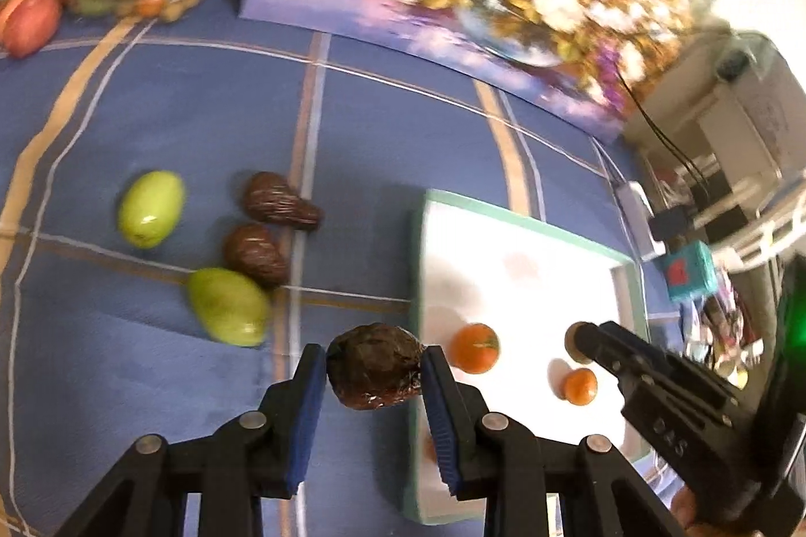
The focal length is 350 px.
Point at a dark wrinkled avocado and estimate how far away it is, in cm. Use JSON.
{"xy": [376, 365], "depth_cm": 11.7}
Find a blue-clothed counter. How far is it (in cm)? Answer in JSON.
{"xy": [134, 98], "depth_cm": 22.4}
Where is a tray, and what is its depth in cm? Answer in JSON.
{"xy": [524, 230], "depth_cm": 29.4}
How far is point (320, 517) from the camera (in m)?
0.17
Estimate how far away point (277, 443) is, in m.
0.07
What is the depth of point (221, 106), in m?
0.25
